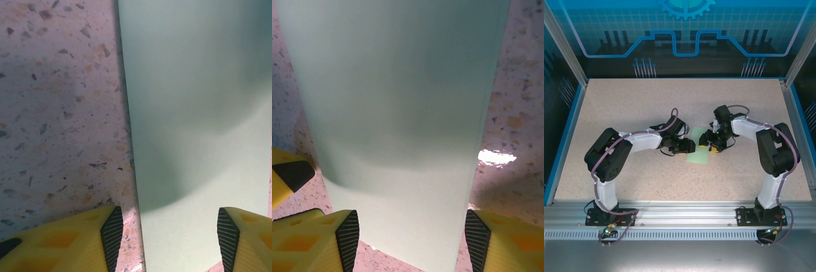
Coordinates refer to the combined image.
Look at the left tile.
The lateral offset of the paper seen at (198, 102) from the gripper fingertips is 1.3 cm right.
The up/down offset of the paper seen at (198, 102) from the tool axis, in the gripper frame, is 3.9 cm up.
In the gripper's forward direction, the gap from the tips to the paper seen at (198, 102) measures 3.6 cm.
